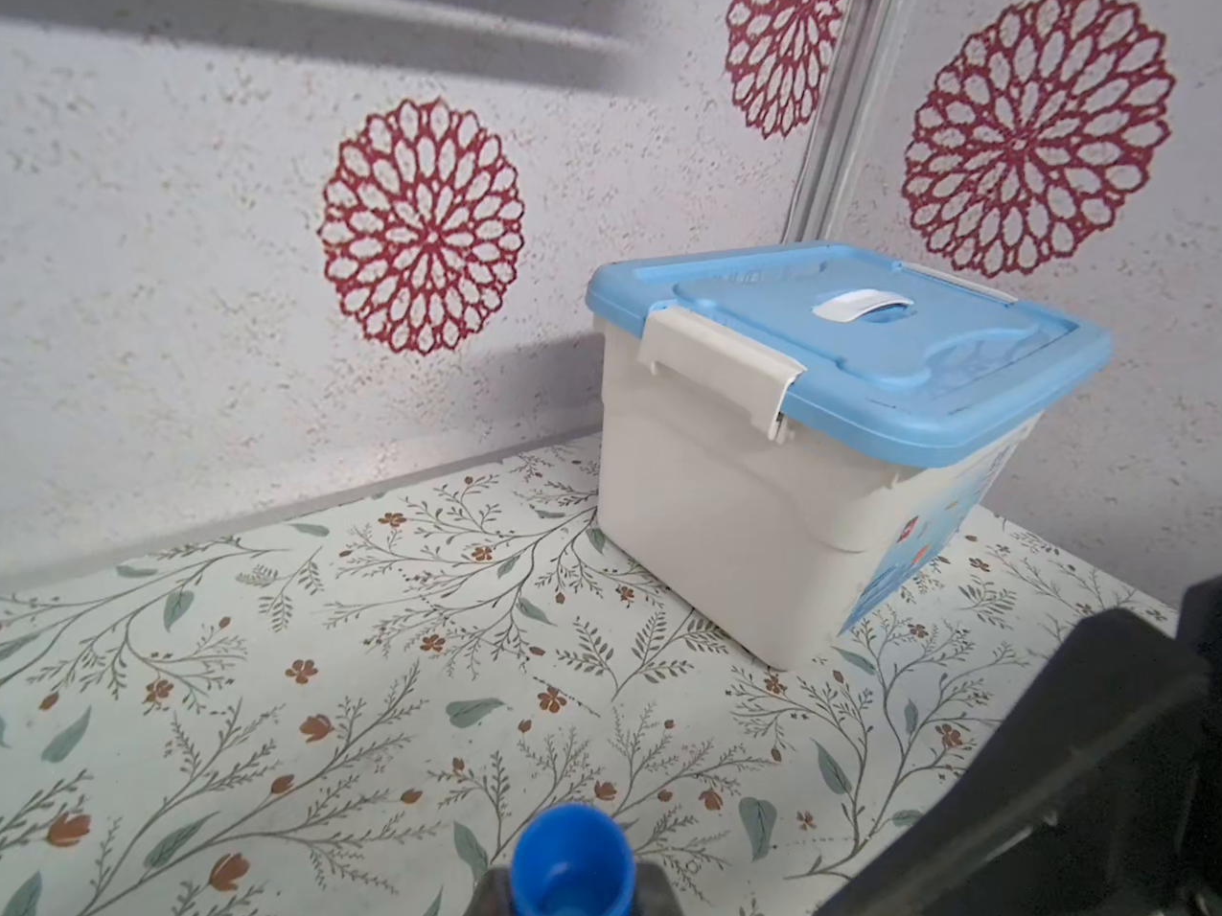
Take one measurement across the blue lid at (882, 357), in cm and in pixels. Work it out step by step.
Physical size ≈ 26.3 cm
Opposite edges: (601, 267), (1044, 409)
Size in the image = sqrt((1044 - 601)^2 + (409 - 267)^2) = 465 px
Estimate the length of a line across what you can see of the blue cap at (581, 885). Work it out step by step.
Physical size ≈ 1.6 cm
Opposite edges: (511, 885), (634, 885)
Size in the image = 634 - 511 = 123 px
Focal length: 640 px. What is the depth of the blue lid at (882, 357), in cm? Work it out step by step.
Depth = focal length * physical size / size in the image = 640 * 26.3 / 465 = 36.2 cm
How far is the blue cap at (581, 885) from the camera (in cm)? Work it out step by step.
Depth = focal length * physical size / size in the image = 640 * 1.6 / 123 = 8.3 cm
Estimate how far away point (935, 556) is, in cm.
53.5
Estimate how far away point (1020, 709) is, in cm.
11.6
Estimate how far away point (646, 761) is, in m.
0.35
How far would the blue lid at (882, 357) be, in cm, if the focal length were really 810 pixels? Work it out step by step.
Depth = focal length * physical size / size in the image = 810 * 26.3 / 465 = 45.8 cm
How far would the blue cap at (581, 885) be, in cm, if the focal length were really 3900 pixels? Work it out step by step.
Depth = focal length * physical size / size in the image = 3900 * 1.6 / 123 = 50.7 cm
